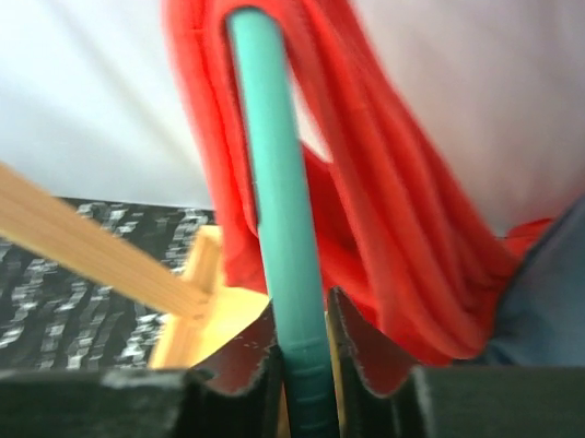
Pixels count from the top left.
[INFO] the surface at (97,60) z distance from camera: 44cm.
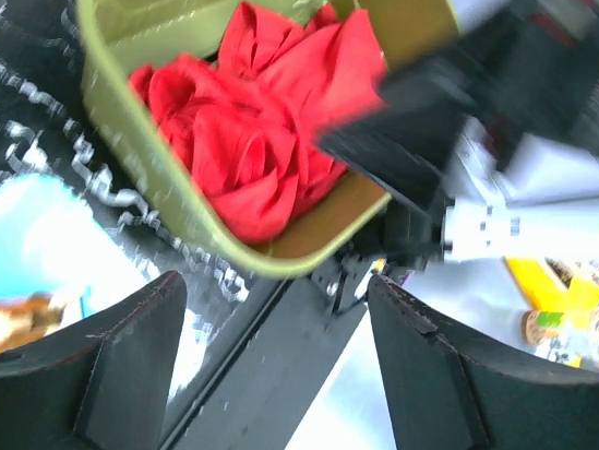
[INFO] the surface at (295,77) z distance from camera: 48cm.
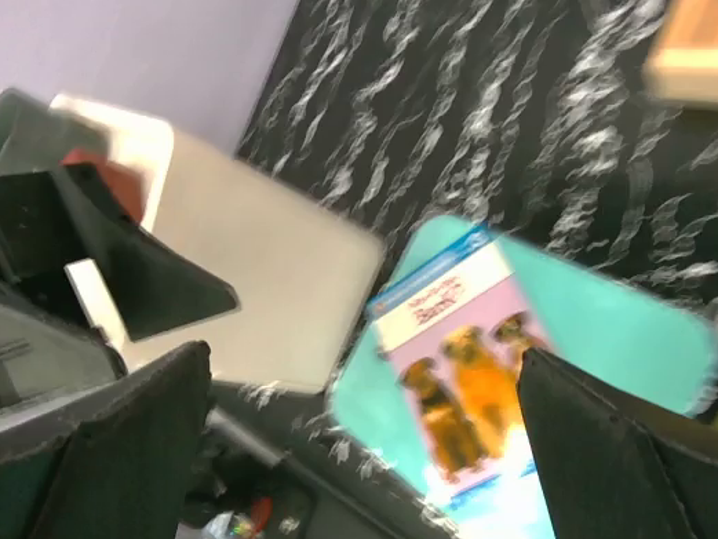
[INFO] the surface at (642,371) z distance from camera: 42cm.
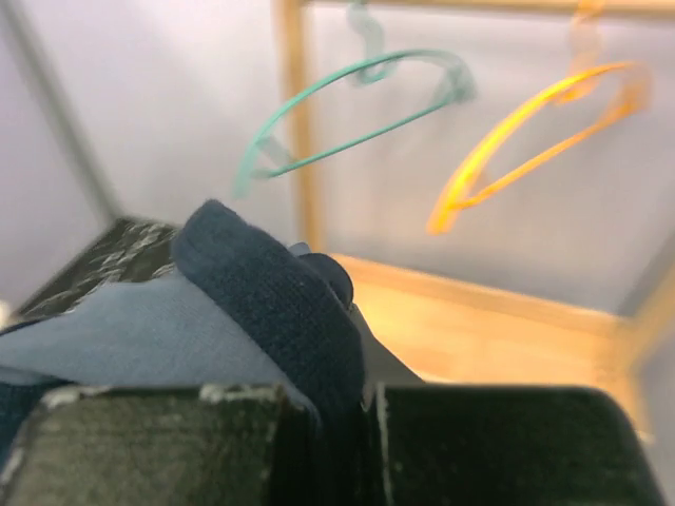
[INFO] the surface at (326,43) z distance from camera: 63cm.
